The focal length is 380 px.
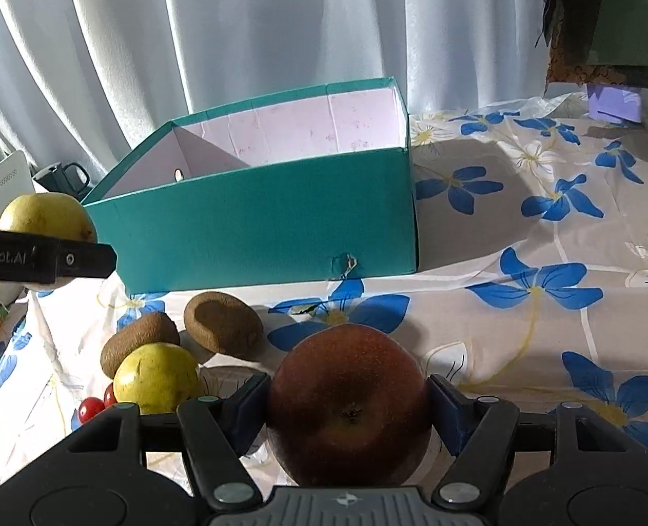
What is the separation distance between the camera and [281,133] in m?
0.446

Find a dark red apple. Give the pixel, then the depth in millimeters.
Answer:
(349,406), 106 millimeters

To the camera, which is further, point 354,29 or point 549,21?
point 354,29

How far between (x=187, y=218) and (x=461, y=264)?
0.220 metres

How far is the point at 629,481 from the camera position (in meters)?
0.043

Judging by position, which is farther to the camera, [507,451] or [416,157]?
[416,157]

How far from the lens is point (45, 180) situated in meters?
0.551

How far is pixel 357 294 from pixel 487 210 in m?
0.160

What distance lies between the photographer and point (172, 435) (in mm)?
82

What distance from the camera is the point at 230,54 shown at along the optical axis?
19.61 inches

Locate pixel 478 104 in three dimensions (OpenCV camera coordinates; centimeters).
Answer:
(24.7, -26.3, 55.0)

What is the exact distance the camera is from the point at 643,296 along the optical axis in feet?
0.736

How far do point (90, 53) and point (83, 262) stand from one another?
1.677ft

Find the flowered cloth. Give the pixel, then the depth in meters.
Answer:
(572, 252), 0.278 meters

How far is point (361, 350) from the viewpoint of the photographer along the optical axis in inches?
4.51

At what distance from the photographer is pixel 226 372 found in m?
0.261

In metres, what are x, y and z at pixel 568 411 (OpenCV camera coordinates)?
(0.059, 0.035, 0.074)

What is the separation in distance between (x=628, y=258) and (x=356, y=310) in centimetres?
24.7

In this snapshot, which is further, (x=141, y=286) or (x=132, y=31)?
(x=132, y=31)
